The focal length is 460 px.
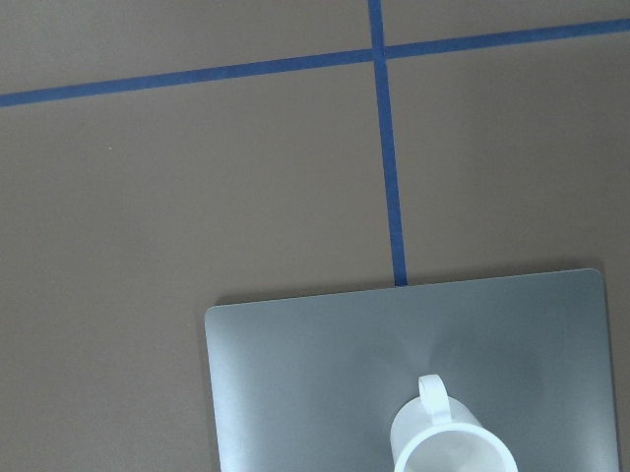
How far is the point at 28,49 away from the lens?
1.266 ft

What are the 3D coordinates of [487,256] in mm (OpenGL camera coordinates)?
(138, -15, -366)

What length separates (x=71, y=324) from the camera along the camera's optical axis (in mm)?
389

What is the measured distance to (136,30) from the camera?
380mm

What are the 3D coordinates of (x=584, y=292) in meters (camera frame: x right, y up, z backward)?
(0.210, -0.043, -0.355)

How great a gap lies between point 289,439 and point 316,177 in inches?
8.44

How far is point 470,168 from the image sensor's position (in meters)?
0.365

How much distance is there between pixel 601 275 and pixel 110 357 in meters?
0.406

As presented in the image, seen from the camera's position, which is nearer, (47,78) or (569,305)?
(569,305)

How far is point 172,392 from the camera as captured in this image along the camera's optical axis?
38.4 cm

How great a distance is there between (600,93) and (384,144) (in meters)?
0.173

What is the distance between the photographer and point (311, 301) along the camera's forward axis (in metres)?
0.369

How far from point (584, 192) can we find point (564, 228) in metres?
0.032

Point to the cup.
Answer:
(449, 442)

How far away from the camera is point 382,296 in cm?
36.6

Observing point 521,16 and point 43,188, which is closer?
point 521,16

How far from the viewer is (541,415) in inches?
14.13
